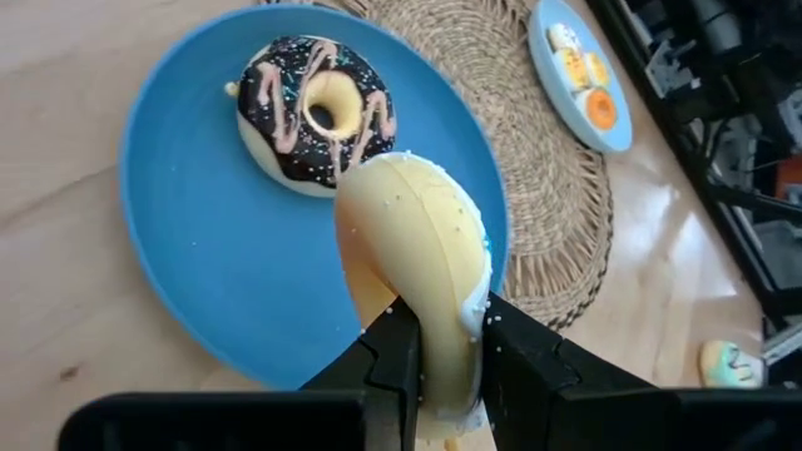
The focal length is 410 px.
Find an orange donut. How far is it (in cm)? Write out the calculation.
Location: (599, 105)
Edge pixels: (600, 89), (600, 128)
Size in the image = 128 - 89 = 39 px
Actual size: about 4.1 cm
Depth = focal length * actual size / size in the image = 410 * 4.1 / 39 = 43.1 cm
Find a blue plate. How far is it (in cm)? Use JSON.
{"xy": [232, 237], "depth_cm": 17.3}
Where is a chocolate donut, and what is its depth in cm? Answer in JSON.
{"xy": [307, 74], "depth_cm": 19.3}
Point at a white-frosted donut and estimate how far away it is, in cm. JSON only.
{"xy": [414, 243], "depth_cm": 8.8}
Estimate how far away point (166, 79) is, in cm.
16.0
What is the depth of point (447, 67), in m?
0.323
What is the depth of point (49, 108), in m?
0.160
